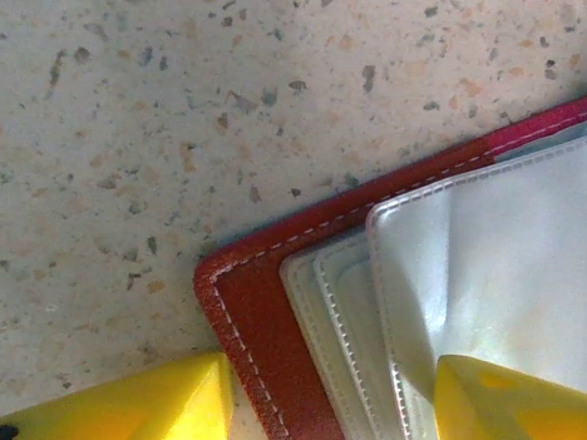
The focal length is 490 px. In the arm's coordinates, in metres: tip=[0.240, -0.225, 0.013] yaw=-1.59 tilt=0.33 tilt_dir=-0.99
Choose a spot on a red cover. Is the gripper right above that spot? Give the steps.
Red cover: at (240, 288)
Where the gripper would land: (329, 374)
Error right in the picture ≈ -0.016 m
Error up in the picture ≈ 0.021 m
Picture right, in the arm's axes = (cos(yaw), sin(yaw)) = (cos(-1.59), sin(-1.59)) = (-0.019, -1.000)
Picture up, in the arm's axes = (-sin(yaw), cos(yaw)) = (1.000, -0.019)
Move = error right · picture right + error up · picture up = -0.016 · (-0.019, -1.000) + 0.021 · (1.000, -0.019) = (0.021, 0.016) m
Goal = tip + move = (0.240, -0.225) + (0.021, 0.016) = (0.261, -0.209) m
Distance to move = √(0.021² + 0.016²) = 0.026 m
Lined up (within 0.02 m)? 0.026 ≥ 0.02, so no
